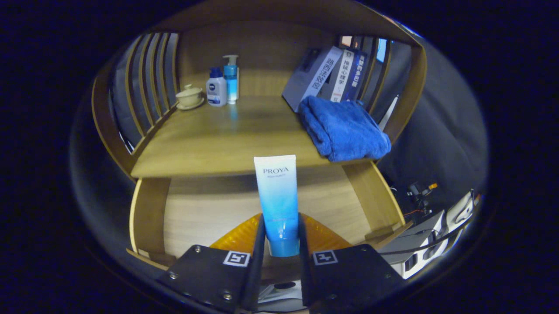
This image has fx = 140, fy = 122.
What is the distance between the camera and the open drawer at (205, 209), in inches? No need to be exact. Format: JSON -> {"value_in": 10}
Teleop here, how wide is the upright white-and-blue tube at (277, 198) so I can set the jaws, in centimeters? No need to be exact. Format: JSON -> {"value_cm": 3}
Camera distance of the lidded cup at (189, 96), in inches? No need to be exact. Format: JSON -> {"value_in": 11}
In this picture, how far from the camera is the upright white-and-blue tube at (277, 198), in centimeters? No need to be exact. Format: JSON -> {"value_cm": 12}
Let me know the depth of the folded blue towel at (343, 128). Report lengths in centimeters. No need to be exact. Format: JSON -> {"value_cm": 22}
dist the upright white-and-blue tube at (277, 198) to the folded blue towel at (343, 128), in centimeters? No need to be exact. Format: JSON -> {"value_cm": 18}
